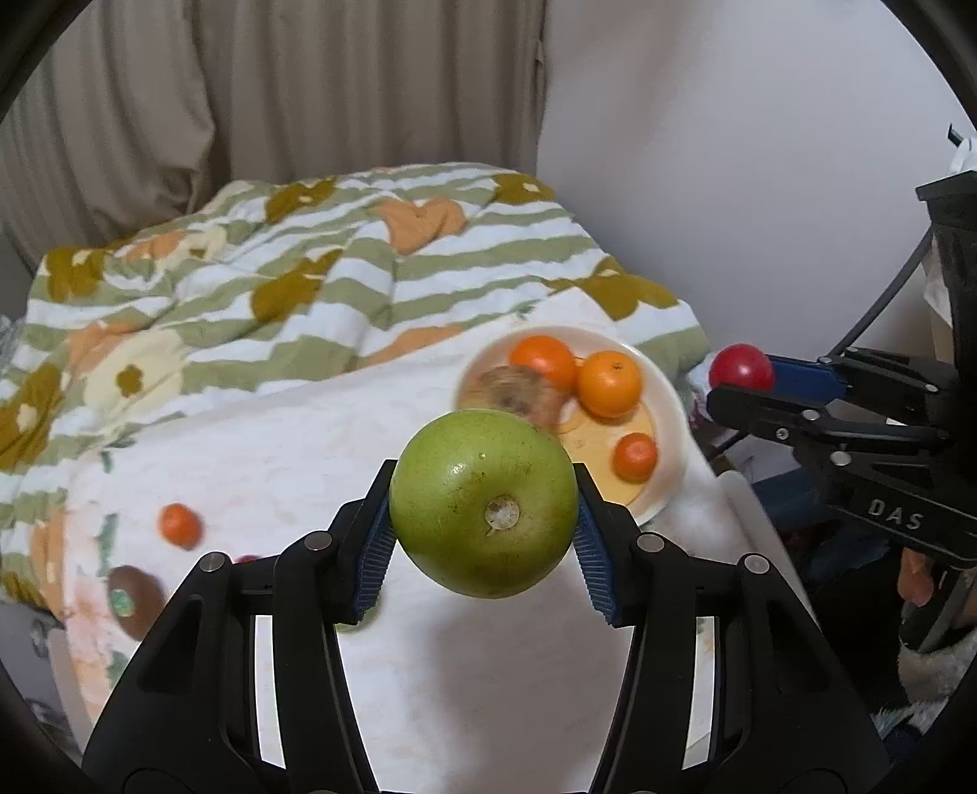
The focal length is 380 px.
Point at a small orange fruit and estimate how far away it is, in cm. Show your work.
Position in the image: (609, 382)
Edges: (609, 350), (609, 419)
Apparent span = 419 - 350 = 69 px
Physical span ≈ 5.6 cm
Distance from the camera = focal length × physical span / apparent span = 380 × 5.6 / 69 = 30.8 cm
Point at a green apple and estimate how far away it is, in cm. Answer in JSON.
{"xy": [483, 486], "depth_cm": 8.1}
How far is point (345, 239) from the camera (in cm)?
76.4
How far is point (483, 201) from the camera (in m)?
0.919
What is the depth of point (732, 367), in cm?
13.5
